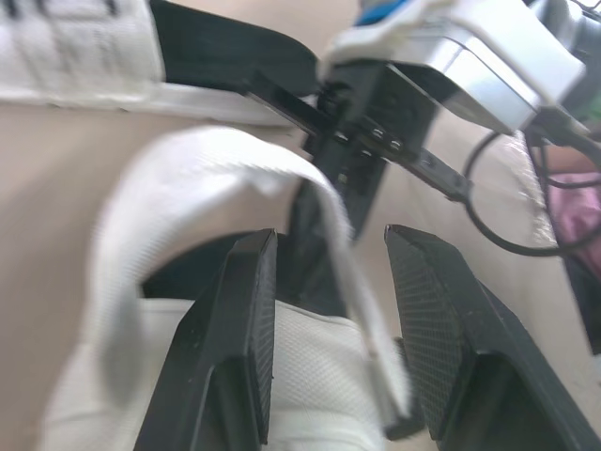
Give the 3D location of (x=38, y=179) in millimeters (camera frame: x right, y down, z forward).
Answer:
(-121, -19, 168)

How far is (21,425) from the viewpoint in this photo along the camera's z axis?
11.3 cm

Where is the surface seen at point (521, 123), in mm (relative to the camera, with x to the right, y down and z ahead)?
(70, -31, 118)

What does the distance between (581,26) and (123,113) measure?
9.73 inches

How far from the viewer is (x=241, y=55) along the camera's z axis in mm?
245

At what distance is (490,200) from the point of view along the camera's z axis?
1.019 ft

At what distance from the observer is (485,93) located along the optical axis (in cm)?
11.4

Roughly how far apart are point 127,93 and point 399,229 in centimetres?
18.1

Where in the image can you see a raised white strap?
[236, 160]

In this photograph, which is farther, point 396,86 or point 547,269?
point 547,269

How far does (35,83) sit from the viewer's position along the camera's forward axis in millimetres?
186

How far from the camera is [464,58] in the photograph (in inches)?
4.32

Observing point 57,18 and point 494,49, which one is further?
point 57,18

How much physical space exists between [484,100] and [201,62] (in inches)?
6.85

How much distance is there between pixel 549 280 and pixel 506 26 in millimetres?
238

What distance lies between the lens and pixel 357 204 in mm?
171

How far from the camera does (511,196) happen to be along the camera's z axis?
32.9 centimetres

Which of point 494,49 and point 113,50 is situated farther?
point 113,50
